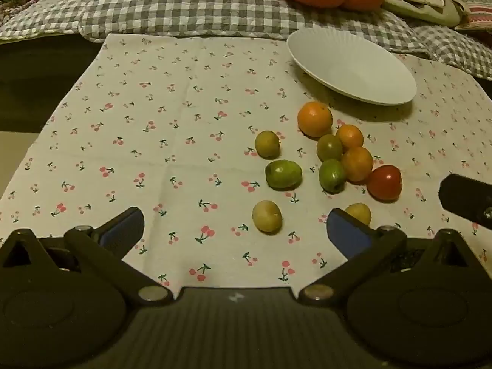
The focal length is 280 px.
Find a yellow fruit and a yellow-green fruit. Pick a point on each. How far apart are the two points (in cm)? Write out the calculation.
Yellow fruit: pixel (315, 118), depth: about 29.7 cm
Yellow-green fruit: pixel (267, 141), depth: about 28.3 cm
Difference across the image: about 6.1 cm
Depth difference = 29.7 - 28.3 = 1.4 cm
Straight-line distance = sqrt(difference across the image^2 + depth difference^2) = sqrt(6.1^2 + 1.4^2) = 6.3 cm
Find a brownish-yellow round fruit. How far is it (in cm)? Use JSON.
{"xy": [357, 162], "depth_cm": 25.8}
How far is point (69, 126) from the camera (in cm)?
31.1
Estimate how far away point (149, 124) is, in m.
0.319
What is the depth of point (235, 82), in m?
0.385
